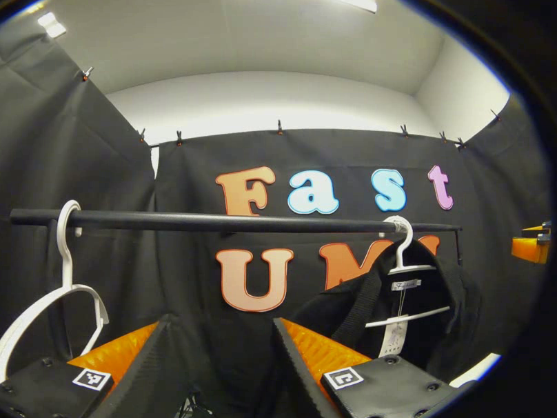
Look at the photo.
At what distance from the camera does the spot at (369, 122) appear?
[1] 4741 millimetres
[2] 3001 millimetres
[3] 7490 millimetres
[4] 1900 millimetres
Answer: 4
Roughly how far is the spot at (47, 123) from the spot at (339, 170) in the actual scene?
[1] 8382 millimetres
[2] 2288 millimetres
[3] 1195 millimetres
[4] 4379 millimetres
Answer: 3
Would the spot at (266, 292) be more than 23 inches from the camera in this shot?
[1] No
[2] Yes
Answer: 2
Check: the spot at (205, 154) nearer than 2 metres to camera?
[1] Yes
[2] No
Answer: 1
